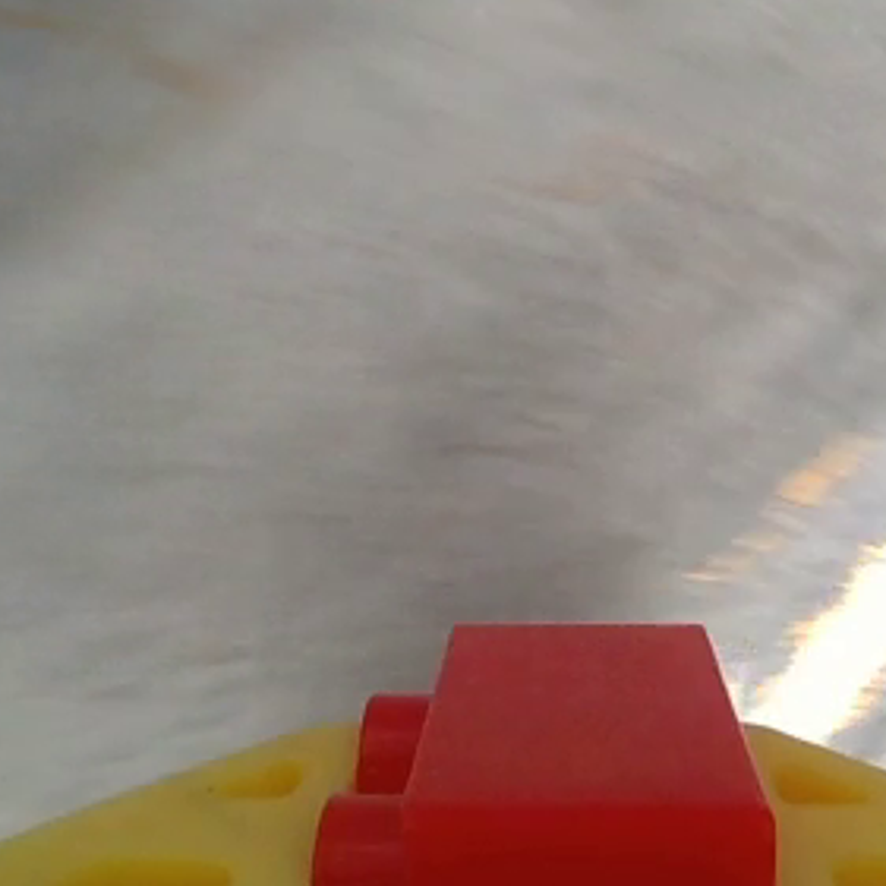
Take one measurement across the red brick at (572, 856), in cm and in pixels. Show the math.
Real span ≈ 2.5 cm
Endpoints: (316, 856), (774, 856)
Span in pixels = 774 − 316 = 458 px
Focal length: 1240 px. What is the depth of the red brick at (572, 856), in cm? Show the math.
Depth = focal length × real span / span in pixels = 1240 × 2.5 / 458 = 6.8 cm
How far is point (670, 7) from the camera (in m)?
0.152
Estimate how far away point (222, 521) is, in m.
0.151
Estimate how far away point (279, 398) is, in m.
0.151
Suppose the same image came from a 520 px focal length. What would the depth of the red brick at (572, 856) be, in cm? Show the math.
Depth = focal length × real span / span in pixels = 520 × 2.5 / 458 = 2.8 cm
